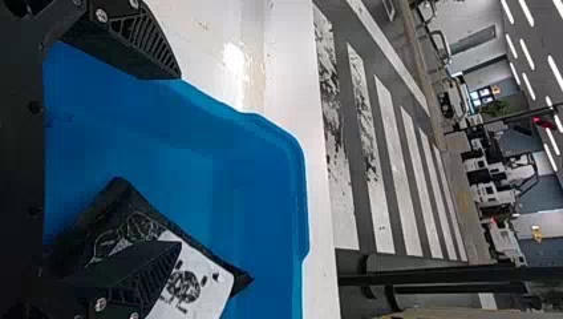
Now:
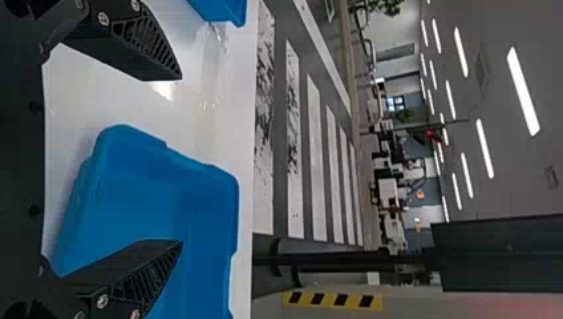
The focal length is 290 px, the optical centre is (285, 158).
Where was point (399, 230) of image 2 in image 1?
[511, 241]
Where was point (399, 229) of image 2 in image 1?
[511, 240]
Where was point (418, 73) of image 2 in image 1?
[506, 57]
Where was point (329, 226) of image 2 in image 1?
[424, 239]
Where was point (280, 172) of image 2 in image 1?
[359, 180]
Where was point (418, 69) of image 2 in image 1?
[505, 53]
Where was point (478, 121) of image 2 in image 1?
out of view
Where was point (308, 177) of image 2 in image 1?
[391, 185]
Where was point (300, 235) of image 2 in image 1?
[391, 250]
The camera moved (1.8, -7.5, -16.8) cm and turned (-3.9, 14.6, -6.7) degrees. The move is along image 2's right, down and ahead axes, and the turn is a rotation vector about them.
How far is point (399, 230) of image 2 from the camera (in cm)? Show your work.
Match in image 1: (511, 241)
Lens distortion: small
With the camera's turn undone = (511, 241) rotated by (3.9, -14.6, 6.7) degrees = (400, 228)
Shift in y = 228 - 230 = -2 px, too small to triangulate
Depth by eye ≈ 890.7 cm
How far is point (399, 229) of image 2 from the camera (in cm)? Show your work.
Match in image 1: (511, 240)
Lens distortion: small
With the camera's turn undone = (511, 240) rotated by (3.9, -14.6, 6.7) degrees = (400, 227)
Shift in y = 227 - 229 = -2 px, too small to triangulate
Depth by eye ≈ 891.6 cm
